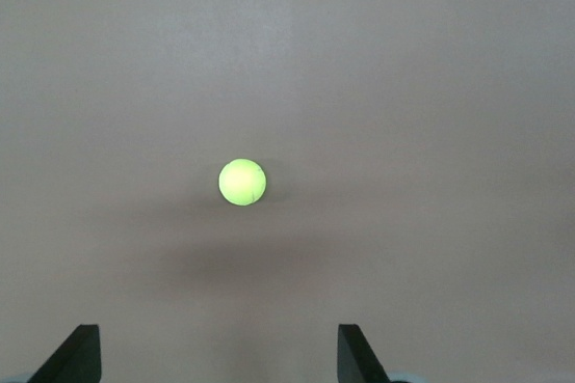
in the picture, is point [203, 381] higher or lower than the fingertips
Lower.
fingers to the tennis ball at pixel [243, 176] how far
39.1 centimetres.
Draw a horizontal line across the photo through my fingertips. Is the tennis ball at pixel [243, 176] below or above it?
Above.
